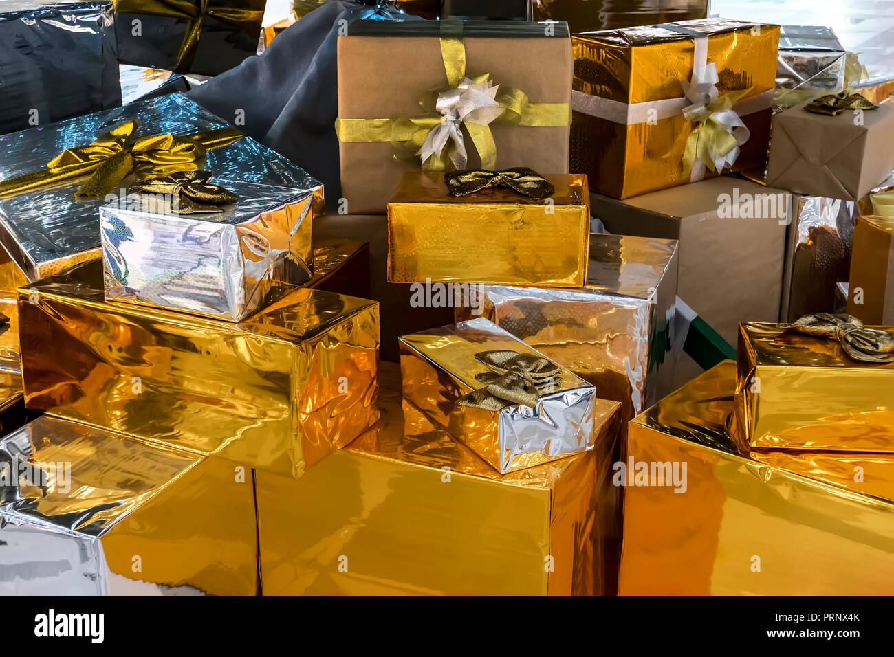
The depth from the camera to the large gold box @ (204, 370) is 1.36 m.
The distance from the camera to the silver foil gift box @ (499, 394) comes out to 1.32 m.
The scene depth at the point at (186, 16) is 2.16 m.
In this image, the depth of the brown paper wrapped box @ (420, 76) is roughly 1.66 m.
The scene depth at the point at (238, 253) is 1.34 m.
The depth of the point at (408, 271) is 1.54 m.
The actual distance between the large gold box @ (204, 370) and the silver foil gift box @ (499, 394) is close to 0.30 m.
